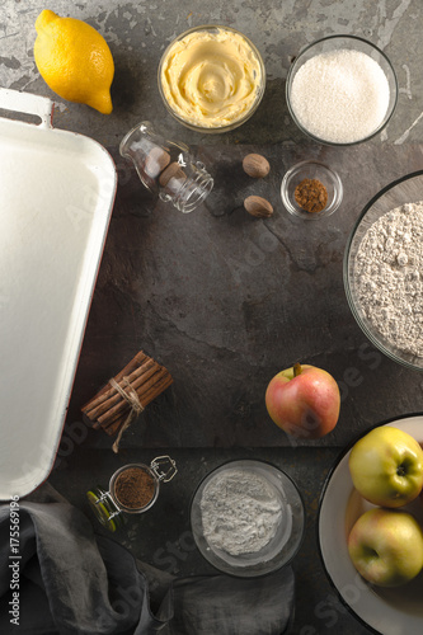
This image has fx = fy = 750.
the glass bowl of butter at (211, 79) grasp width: 94 mm
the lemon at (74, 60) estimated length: 103 mm
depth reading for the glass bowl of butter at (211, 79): 661 mm
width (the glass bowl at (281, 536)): 97 mm
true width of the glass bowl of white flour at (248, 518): 98 mm
